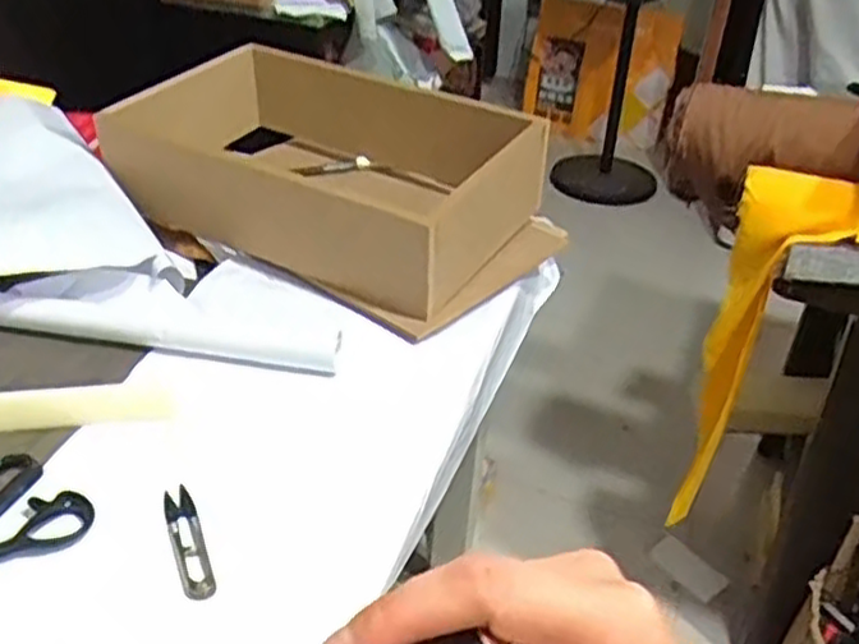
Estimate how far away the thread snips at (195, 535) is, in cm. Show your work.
Endpoints: (179, 485), (209, 598)
Real size ≈ 7.8 cm
Size in the image = sqrt((209 - 179)^2 + (598 - 485)^2) = 117 px
Focal length ≈ 860 px
Depth = focal length * real size / size in the image = 860 * 7.8 / 117 = 57.3 cm
